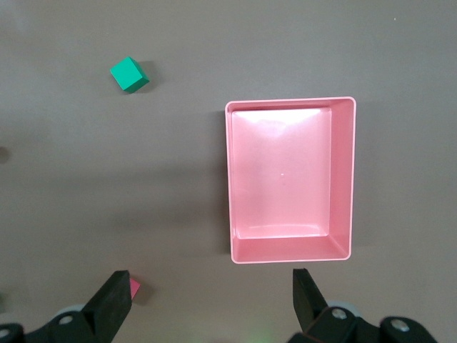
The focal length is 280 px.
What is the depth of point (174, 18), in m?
0.58
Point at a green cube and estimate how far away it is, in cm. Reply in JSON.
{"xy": [127, 71], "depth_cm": 54.5}
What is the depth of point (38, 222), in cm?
66.1
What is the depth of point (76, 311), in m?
0.11
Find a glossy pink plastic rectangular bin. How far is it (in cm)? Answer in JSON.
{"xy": [290, 146], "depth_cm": 61.6}
